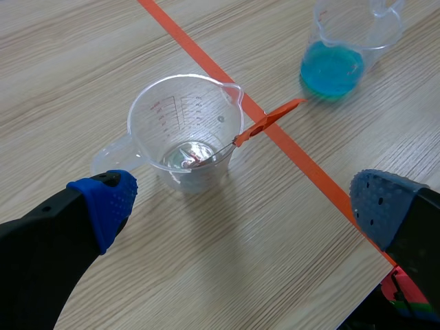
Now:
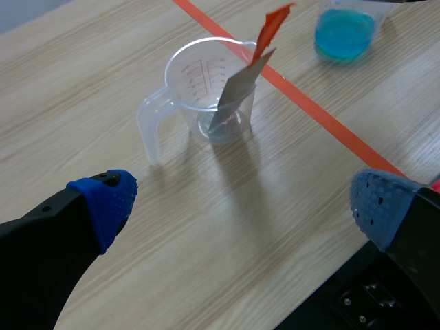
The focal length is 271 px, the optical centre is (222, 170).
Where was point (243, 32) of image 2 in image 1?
[223, 56]
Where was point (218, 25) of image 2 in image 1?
[195, 43]
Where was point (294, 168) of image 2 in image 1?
[274, 224]
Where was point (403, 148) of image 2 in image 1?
hidden
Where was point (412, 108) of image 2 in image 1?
[397, 159]
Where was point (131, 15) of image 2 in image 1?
[95, 21]
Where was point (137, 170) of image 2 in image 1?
hidden
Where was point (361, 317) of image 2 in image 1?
out of view
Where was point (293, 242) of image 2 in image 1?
[271, 315]
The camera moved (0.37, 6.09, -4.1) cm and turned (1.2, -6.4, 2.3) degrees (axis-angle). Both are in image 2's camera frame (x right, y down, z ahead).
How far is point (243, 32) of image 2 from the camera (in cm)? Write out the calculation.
Same point in image 1: (223, 56)
Lens distortion: small
Corrected for the turn = (223, 56) rotated by (-1.2, 6.4, -2.3) degrees = (249, 61)
Shift in y = 61 - 32 = 29 px
Pixels from centre = 61 - 170 = -109 px
Depth = (focal length * move down - pixels from centre * move ahead) / shift = (271 * 6.09 - (-109) * (-4.1)) / 29 = (1650.39 - 446.9) / 29 = 1203.49 / 29 = 41.5 cm
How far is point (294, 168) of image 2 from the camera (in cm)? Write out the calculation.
Same point in image 1: (274, 224)
Lens distortion: small
Corrected for the turn = (274, 224) rotated by (-1.2, 6.4, -2.3) degrees = (309, 229)
Shift in y = 229 - 168 = 61 px
Pixels from centre = 229 - 170 = 59 px
Depth = (focal length * move down - pixels from centre * move ahead) / shift = (271 * 6.09 - 59 * (-4.1)) / 61 = (1650.39 - (-241.9)) / 61 = 1892.29 / 61 = 31.0 cm
